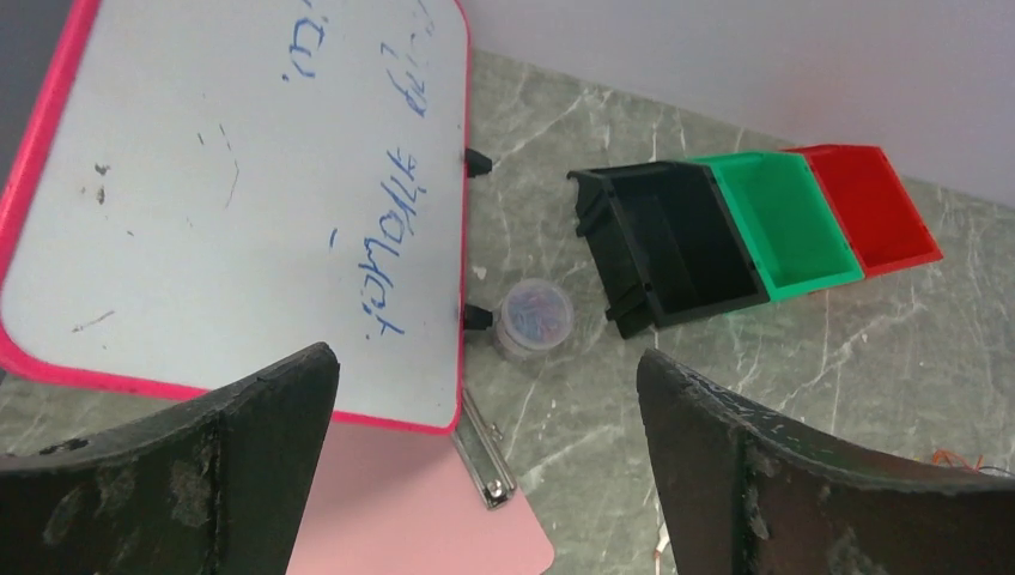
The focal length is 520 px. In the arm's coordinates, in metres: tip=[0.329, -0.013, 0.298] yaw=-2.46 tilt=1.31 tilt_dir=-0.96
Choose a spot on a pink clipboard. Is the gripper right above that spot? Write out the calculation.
Pink clipboard: at (400, 520)
Where the gripper would land: (399, 455)
Error right in the picture ≈ 0.005 m
Error up in the picture ≈ -0.046 m
Picture right, in the arm's axes = (cos(yaw), sin(yaw)) = (cos(-2.46), sin(-2.46)) = (-0.777, -0.630)
Picture up, in the arm's axes = (-sin(yaw), cos(yaw)) = (0.630, -0.777)
Move = error right × picture right + error up × picture up = 0.005 × (-0.777, -0.630) + (-0.046) × (0.630, -0.777) = (-0.033, 0.033) m
Target = tip + move = (0.329, -0.013) + (-0.033, 0.033) = (0.296, 0.020) m
Length of the move = √((-0.033)² + 0.033²) = 0.047 m
Lined up (within 0.02 m)? 0.047 ≥ 0.02, so no
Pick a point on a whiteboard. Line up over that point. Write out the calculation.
Whiteboard: at (241, 234)
Where the gripper would land: (399, 455)
Error right in the picture ≈ -0.096 m
Error up in the picture ≈ 0.074 m
Picture right, in the arm's axes = (cos(yaw), sin(yaw)) = (cos(-2.46), sin(-2.46)) = (-0.777, -0.630)
Picture up, in the arm's axes = (-sin(yaw), cos(yaw)) = (0.630, -0.777)
Move = error right × picture right + error up × picture up = -0.096 × (-0.777, -0.630) + 0.074 × (0.630, -0.777) = (0.121, 0.003) m
Target = tip + move = (0.329, -0.013) + (0.121, 0.003) = (0.450, -0.010) m
Length of the move = √(0.121² + 0.003²) = 0.121 m
Lined up before the move (within 0.02 m)? 0.121 ≥ 0.02, so no
